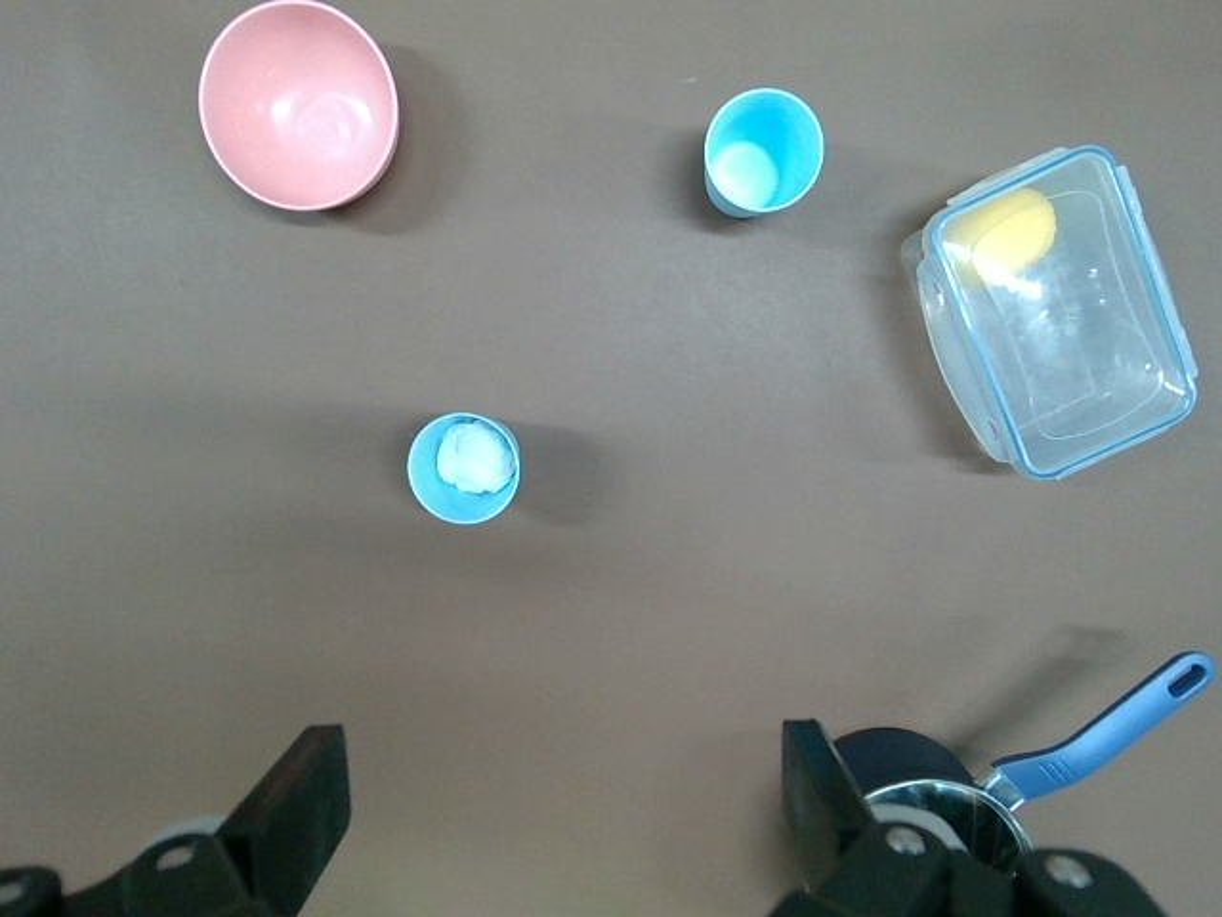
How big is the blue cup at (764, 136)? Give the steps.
True span ≈ 8.8 cm
Edges: (764, 88), (764, 213)
Span in pixels = 213 - 88 = 125 px
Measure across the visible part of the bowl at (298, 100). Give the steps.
True span ≈ 12.9 cm
Edges: (199, 105), (396, 105)
Span in pixels = 396 - 199 = 197 px
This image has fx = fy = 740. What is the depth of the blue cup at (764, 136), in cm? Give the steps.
Depth = focal length · true span / span in pixels = 740 · 8.8 / 125 = 52.1 cm
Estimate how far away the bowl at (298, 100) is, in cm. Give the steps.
Depth = focal length · true span / span in pixels = 740 · 12.9 / 197 = 48.5 cm
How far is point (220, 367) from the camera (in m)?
0.57
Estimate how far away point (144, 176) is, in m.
0.55
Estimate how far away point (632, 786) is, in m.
0.63
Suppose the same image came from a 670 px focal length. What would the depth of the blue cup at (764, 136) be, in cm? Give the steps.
Depth = focal length · true span / span in pixels = 670 · 8.8 / 125 = 47.2 cm
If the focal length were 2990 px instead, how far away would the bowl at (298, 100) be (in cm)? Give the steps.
Depth = focal length · true span / span in pixels = 2990 · 12.9 / 197 = 195.8 cm
